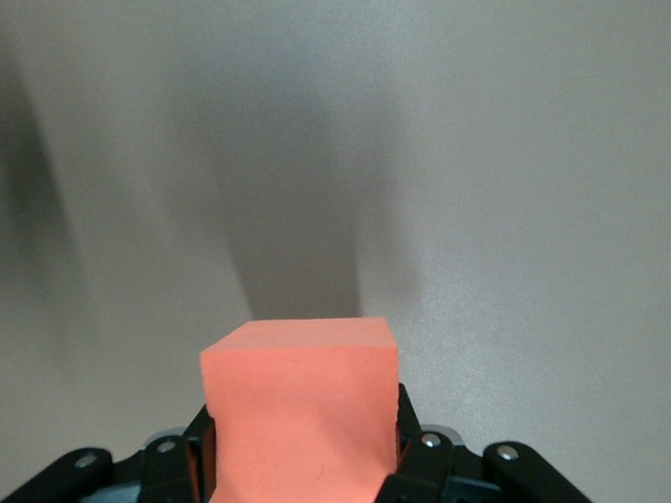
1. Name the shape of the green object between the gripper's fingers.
It's a block, but orange-pink, not green.
2. Range to the spot near 504,157? Roughly is fine.
Somewhere near 0.23 m.
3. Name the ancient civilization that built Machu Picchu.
Machu Picchu was built by the Inca civilization.
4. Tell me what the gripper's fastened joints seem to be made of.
They seem to be made of black plastic or coated metal, held with metal screws.
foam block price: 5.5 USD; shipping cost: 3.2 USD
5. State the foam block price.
The foam block price is 5.5 USD.
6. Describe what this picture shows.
A black gripper holds a block in front of a plain grey surface with soft shadows on it.
